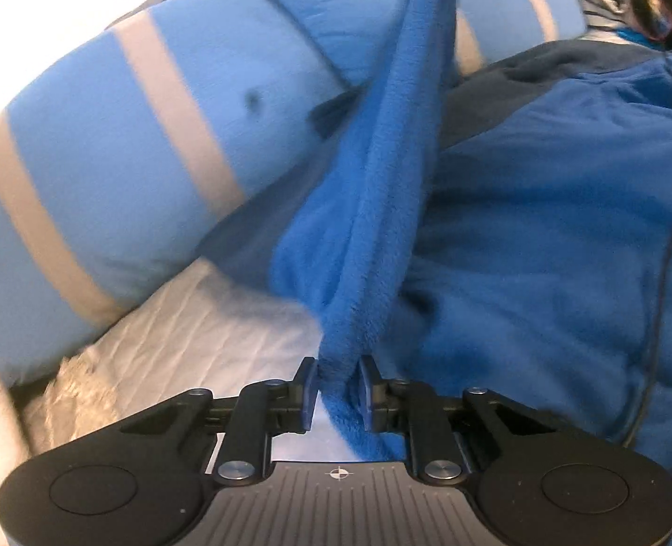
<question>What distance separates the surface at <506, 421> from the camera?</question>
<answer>roughly 7.6 cm</answer>
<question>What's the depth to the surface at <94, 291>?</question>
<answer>roughly 31.0 cm</answer>
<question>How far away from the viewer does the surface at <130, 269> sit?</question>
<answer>roughly 32.6 cm</answer>
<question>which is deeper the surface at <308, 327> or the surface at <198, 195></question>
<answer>the surface at <198, 195></answer>
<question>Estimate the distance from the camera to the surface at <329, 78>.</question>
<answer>roughly 36.3 cm</answer>
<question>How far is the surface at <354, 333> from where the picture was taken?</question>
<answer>roughly 12.8 cm</answer>
